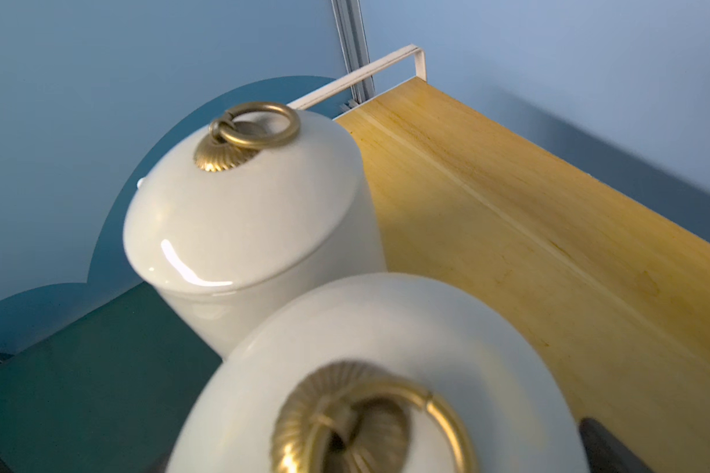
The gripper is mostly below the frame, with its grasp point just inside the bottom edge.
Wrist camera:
tool tip to the white canister at [251, 220]:
2.5 in
